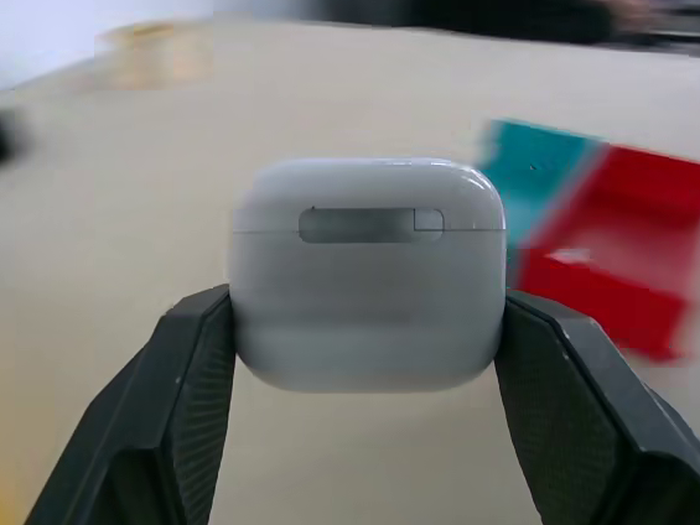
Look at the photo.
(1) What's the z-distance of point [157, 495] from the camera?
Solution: Looks like 2 inches.
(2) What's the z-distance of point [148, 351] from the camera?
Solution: Looks like 3 inches.
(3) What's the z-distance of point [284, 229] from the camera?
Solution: Looks like 3 inches.
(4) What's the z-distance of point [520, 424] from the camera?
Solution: Looks like 3 inches.
